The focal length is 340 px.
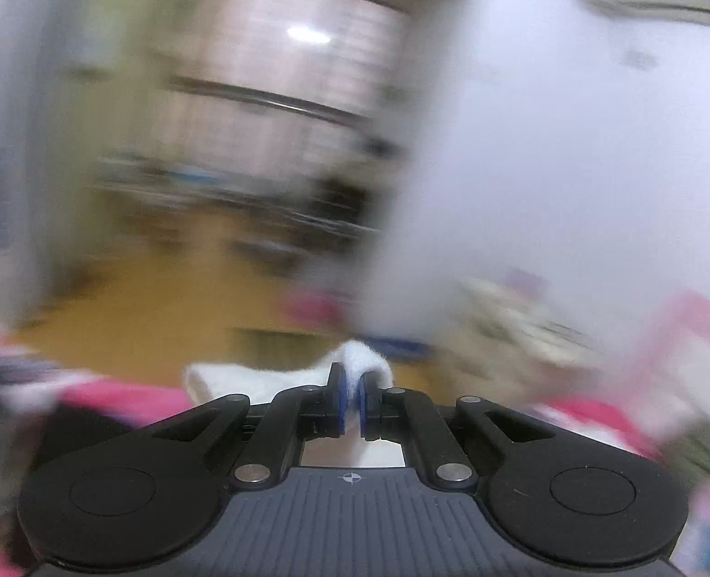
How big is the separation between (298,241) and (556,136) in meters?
1.49

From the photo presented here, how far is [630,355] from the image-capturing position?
3.236ft

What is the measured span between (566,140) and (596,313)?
0.81 meters

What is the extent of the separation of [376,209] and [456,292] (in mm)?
559

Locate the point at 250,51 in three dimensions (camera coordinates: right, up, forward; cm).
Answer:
(-85.2, 194.6, 223.1)

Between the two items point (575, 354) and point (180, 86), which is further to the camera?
point (180, 86)

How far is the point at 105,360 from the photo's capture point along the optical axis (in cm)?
102.8

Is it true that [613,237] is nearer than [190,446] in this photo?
No

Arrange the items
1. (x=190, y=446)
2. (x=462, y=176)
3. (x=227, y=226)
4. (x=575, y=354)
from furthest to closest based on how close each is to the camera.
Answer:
1. (x=227, y=226)
2. (x=462, y=176)
3. (x=575, y=354)
4. (x=190, y=446)

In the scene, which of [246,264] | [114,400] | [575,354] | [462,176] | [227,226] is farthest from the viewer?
[227,226]

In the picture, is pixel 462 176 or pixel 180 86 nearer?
pixel 462 176

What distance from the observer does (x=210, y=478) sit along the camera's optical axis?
0.181 ft

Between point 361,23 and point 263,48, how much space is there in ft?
2.79

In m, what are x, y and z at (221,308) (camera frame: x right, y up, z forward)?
(-0.651, -0.093, 1.585)

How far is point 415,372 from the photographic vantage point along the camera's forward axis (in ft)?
5.35

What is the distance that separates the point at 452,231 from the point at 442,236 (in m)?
0.05

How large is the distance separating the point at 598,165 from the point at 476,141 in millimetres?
624

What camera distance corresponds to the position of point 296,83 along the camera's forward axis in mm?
2446

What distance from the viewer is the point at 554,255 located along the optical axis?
1408 millimetres

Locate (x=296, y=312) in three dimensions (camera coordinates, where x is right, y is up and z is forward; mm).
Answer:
(-293, -120, 1699)

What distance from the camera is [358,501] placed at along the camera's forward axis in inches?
2.11

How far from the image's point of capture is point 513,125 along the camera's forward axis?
126.0 centimetres

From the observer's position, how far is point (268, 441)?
2.83 inches
